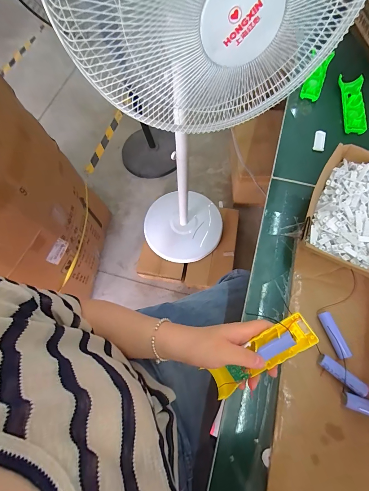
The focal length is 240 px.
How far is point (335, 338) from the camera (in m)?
0.358
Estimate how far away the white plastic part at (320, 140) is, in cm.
53.8
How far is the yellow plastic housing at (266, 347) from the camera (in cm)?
33.4
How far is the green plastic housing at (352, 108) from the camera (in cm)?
56.2
